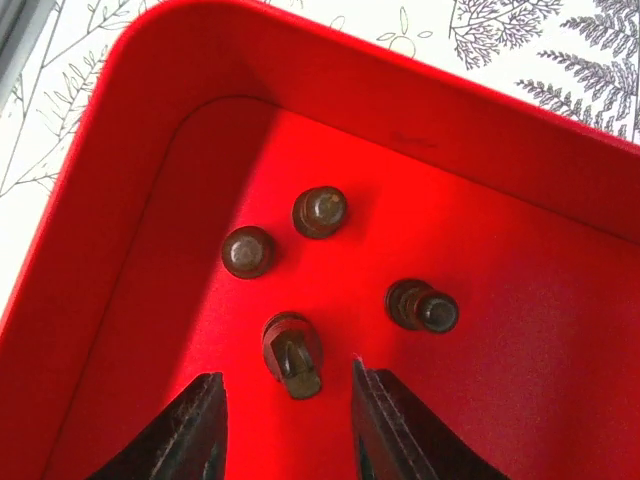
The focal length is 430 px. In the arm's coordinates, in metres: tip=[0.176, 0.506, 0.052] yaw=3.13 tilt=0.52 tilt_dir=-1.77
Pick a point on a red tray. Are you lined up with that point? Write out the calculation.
Red tray: at (513, 207)
Spot straight below the gripper: (298, 394)
Offset right in the picture: about 0.073 m
Offset up in the picture: about 0.048 m
Picture right, in the arm's axes = (cos(yaw), sin(yaw)) = (cos(3.13), sin(3.13)) = (-1.000, 0.012)
Picture up, in the arm's axes = (-sin(yaw), cos(yaw)) = (-0.012, -1.000)
Move = offset right * picture right + offset up * picture up = 0.073 * (-1.000, 0.012) + 0.048 * (-0.012, -1.000) = (-0.074, -0.047) m
New position = tip + move = (0.176, 0.506) + (-0.074, -0.047) = (0.102, 0.459) m
Length of the move = sqrt((-0.074)^2 + (-0.047)^2) = 0.088 m
Lined up (within 0.02 m)? 0.088 >= 0.02, so no
